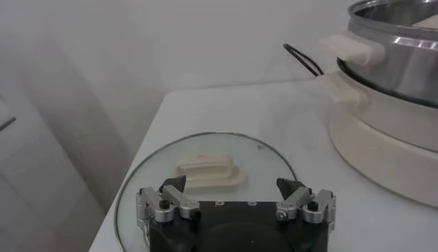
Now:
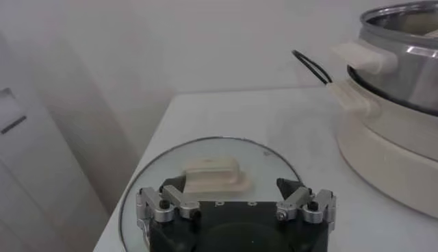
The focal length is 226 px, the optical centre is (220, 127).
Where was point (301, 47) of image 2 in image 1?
[292, 42]
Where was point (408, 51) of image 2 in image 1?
[395, 41]
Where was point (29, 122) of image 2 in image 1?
[19, 123]
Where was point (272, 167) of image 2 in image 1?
[266, 161]
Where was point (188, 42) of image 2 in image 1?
[179, 38]
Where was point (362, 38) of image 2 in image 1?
[350, 30]
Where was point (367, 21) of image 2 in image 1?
[355, 13]
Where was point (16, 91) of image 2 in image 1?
[4, 92]
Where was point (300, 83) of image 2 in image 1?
[292, 76]
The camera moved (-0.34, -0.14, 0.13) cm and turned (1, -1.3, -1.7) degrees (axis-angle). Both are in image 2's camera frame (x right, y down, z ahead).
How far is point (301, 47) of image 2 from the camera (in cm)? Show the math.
Same point in image 1: (292, 42)
Lens distortion: small
Corrected for the turn = (292, 42) rotated by (-1, 1.3, 1.7) degrees = (300, 48)
Parallax in x = 300 − 301 = -1 px, too small to triangulate
Depth by eye ≈ 57.6 cm
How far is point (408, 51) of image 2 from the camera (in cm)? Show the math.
Same point in image 1: (395, 41)
Lens distortion: small
Corrected for the turn = (395, 41) rotated by (-1, 1.3, 1.7) degrees = (405, 49)
Parallax in x = 405 − 408 = -3 px, too small to triangulate
Depth by eye ≈ 24.5 cm
